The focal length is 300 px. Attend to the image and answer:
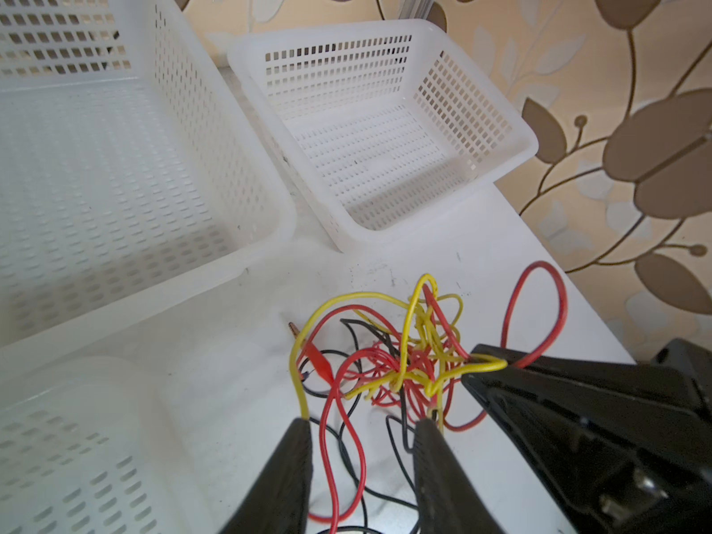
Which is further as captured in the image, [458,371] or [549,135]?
[549,135]

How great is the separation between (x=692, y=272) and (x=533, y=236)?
0.207 m

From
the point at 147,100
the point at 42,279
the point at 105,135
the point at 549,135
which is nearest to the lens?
the point at 42,279

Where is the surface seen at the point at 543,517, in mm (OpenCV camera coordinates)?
(201, 251, 312)

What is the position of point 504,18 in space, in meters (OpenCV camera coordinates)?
(0.241, -0.378, 0.474)

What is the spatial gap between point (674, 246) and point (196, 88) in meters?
0.642

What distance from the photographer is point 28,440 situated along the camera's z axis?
176 millimetres

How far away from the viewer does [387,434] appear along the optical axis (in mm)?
301

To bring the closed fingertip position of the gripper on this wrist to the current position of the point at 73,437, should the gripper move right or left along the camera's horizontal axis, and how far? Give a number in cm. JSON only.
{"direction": "left", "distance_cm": 18.3}

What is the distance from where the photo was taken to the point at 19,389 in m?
0.159

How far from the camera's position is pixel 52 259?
272 mm

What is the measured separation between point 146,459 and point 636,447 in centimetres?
30.6

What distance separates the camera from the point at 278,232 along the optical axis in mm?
237

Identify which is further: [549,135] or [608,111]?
[549,135]

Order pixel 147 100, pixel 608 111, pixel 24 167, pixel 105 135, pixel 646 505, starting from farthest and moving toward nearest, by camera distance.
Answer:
pixel 608 111
pixel 147 100
pixel 105 135
pixel 24 167
pixel 646 505

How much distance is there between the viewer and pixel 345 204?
395 mm

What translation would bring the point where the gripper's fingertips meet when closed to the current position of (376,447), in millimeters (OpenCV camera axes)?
(19, 116, 199)

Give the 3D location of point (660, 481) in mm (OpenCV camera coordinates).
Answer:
(100, 66, 94)

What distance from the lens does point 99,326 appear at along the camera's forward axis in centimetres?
18.1

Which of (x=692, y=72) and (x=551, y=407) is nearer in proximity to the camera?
(x=551, y=407)

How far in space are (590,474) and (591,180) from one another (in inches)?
19.31

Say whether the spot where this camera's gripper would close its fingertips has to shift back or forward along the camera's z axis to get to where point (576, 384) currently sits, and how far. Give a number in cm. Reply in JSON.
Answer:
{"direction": "forward", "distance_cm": 2.3}

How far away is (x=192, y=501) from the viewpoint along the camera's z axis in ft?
0.778

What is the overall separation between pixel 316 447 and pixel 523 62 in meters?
0.597

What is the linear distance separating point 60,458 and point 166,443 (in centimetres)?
6.3

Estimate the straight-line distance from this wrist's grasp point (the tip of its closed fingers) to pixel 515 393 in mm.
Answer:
75

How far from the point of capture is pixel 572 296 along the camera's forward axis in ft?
1.517
